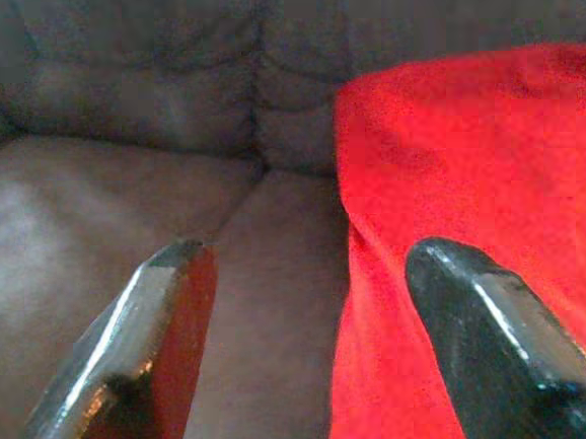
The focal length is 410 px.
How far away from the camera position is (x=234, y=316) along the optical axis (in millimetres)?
417

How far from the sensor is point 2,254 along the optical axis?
48.2 centimetres

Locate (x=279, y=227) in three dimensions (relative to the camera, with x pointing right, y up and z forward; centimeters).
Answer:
(-1.7, -1.1, 52.0)

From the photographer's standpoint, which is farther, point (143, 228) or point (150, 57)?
point (150, 57)

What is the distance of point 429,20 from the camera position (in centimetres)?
49.5

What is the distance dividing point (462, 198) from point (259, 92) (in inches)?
13.89

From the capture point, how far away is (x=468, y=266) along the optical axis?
0.257 ft

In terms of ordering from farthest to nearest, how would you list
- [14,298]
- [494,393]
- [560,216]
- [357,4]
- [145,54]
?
1. [145,54]
2. [357,4]
3. [14,298]
4. [560,216]
5. [494,393]

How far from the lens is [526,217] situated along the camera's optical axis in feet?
1.115

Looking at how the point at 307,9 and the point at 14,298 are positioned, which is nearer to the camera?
the point at 14,298

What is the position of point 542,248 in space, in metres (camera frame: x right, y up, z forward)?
(0.191, -0.023, 0.318)

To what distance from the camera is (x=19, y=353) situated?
15.57 inches

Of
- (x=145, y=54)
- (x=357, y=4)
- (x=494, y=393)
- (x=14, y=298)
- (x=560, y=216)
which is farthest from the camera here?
(x=145, y=54)

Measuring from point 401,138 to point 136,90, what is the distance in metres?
0.421

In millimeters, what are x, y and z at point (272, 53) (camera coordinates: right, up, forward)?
(-29, 231, 579)

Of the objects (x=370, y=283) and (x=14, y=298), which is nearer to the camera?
(x=370, y=283)

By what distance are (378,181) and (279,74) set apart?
0.254 meters

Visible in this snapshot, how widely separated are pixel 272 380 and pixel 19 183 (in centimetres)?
48.9

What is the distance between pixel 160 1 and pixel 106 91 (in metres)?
0.164

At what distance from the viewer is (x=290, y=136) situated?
23.89 inches

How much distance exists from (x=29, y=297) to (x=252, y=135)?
0.367m

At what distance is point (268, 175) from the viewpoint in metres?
0.630

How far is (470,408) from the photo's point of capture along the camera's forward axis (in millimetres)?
74
